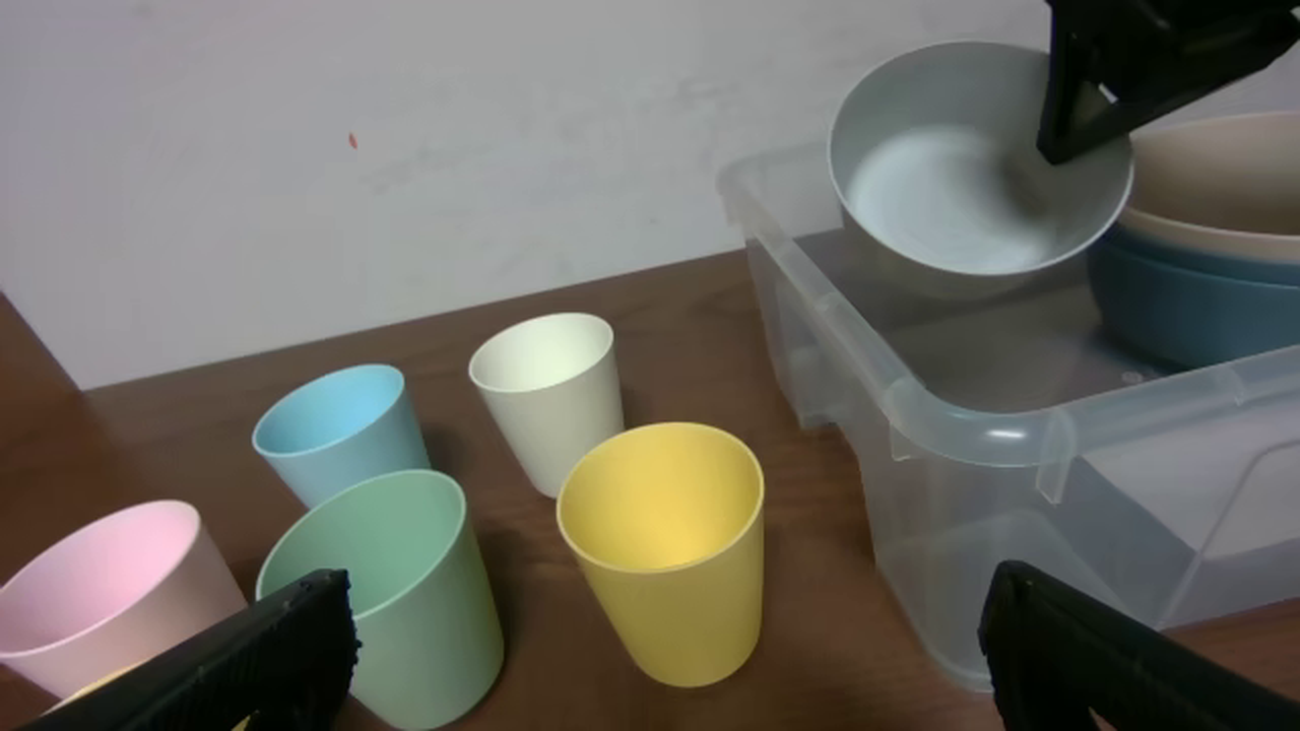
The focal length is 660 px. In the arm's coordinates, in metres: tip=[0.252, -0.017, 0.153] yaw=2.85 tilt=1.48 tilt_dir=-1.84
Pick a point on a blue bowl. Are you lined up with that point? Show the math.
Blue bowl: at (1199, 305)
Spot straight below the gripper: below the picture
Offset right in the picture ≈ 0.241 m
Offset up in the picture ≈ 0.213 m
Picture right, in the arm's axes = (cos(yaw), sin(yaw)) = (cos(2.85), sin(2.85)) = (-0.958, 0.287)
Picture up, in the arm's axes = (-sin(yaw), cos(yaw)) = (-0.287, -0.958)
Move = offset right · picture right + offset up · picture up = 0.241 · (-0.958, 0.287) + 0.213 · (-0.287, -0.958) = (-0.292, -0.135) m
Goal = tip + move = (0.252, -0.017) + (-0.292, -0.135) = (-0.040, -0.152) m
Distance to move = √((-0.292)² + (-0.135)²) = 0.322 m
Lined up (within 0.02 m)? 0.322 ≥ 0.02, so no
